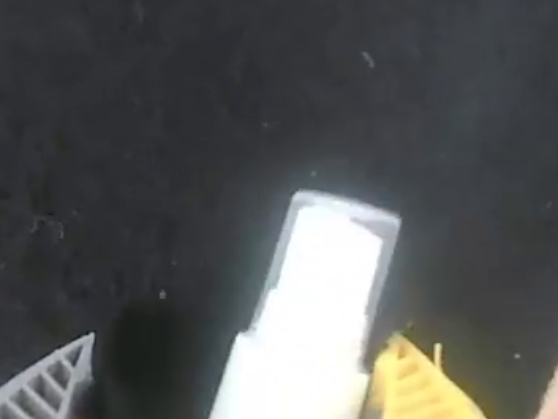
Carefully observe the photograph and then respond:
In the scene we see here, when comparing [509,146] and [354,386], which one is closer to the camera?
[354,386]

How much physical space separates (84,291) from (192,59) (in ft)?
0.149

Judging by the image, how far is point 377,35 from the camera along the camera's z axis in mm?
130

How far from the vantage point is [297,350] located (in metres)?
0.109

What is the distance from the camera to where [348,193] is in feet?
0.427

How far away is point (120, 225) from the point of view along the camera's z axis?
0.126m

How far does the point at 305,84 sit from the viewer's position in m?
0.129

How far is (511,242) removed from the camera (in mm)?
134

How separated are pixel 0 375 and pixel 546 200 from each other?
10.2cm

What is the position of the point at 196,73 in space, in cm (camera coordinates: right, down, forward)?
(-1.4, -2.4, 12.7)

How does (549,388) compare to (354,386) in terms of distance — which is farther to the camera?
(549,388)

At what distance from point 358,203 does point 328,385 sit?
0.116 feet

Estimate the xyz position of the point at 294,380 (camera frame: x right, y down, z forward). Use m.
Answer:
(0.002, 0.026, 0.108)

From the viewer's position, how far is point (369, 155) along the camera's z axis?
0.428 ft

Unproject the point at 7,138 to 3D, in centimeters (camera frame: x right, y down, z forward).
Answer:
(-4.8, -1.3, 12.4)

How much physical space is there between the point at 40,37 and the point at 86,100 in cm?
1.4

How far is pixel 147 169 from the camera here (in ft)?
0.415

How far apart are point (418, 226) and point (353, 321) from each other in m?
0.027

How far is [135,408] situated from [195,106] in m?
0.056

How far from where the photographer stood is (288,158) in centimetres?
12.9
